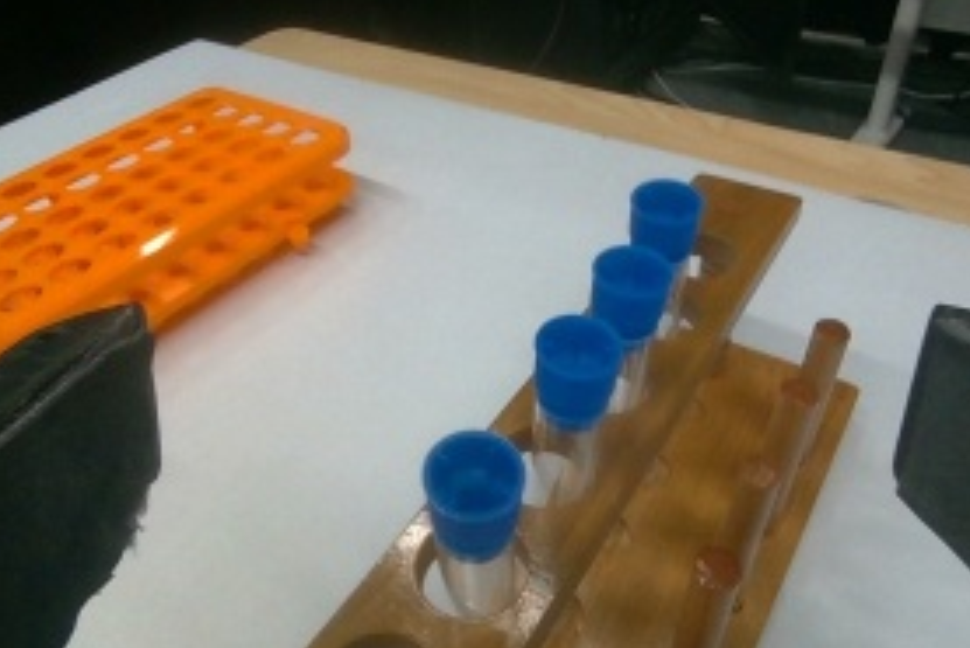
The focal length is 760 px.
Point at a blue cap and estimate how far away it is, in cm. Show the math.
Location: (470, 467)
Edge pixels: (474, 432), (474, 558)
Apparent size = 558 - 432 = 126 px
Physical size ≈ 2.0 cm
Depth = focal length * physical size / apparent size = 760 * 2.0 / 126 = 12.1 cm
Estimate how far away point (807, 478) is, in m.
0.243
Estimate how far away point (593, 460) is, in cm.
15.8
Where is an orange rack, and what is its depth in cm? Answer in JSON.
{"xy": [134, 222], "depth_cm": 34.2}
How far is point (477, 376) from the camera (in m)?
0.314
